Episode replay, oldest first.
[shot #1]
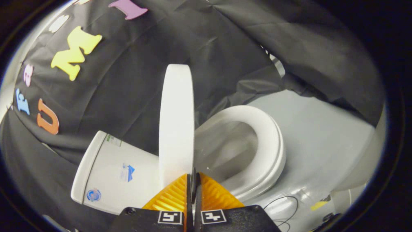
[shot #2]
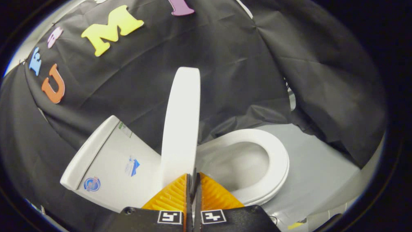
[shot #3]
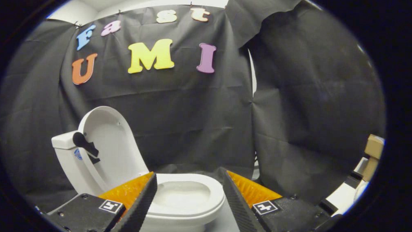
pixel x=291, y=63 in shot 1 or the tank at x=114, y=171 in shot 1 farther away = pixel x=291, y=63 in shot 1
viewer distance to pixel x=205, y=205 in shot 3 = 0.367 metres
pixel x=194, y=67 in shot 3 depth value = 1.030 metres
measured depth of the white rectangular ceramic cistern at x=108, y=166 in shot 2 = 0.273 metres
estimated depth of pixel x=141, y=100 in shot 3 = 0.996 metres
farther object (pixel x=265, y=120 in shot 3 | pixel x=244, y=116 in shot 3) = pixel x=244, y=116 in shot 3
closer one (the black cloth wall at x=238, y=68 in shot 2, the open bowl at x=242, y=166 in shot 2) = the open bowl
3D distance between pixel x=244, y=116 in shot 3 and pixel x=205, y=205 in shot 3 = 0.878 metres
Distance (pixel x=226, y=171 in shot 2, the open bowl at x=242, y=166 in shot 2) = 0.082 metres
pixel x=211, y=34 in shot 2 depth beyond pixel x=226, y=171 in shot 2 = 0.212 metres
